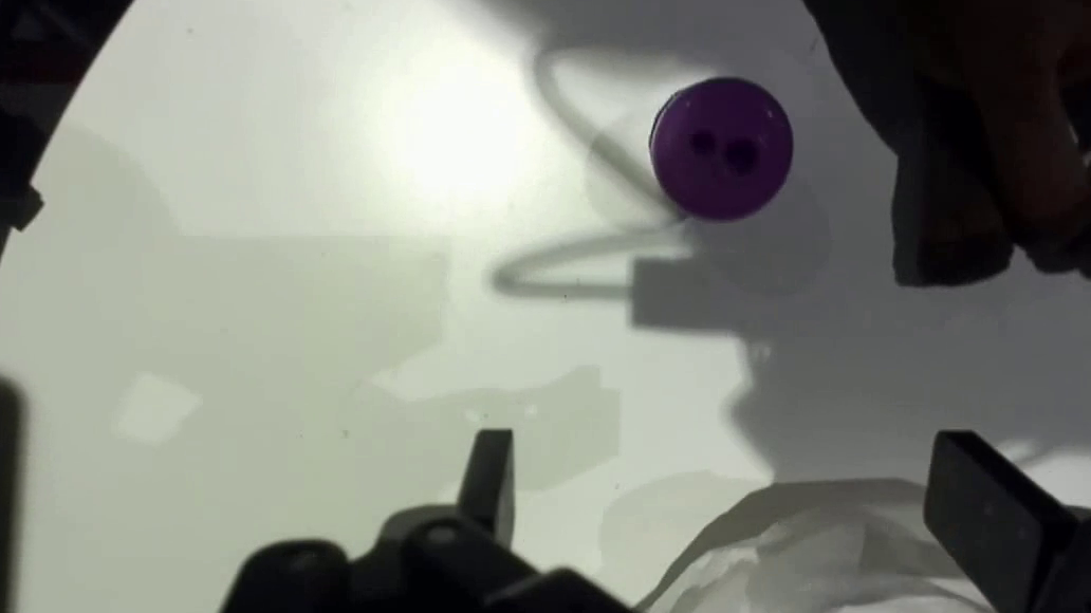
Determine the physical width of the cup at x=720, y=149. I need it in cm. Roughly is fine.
5 centimeters
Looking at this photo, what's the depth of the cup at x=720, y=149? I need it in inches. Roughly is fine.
10 inches
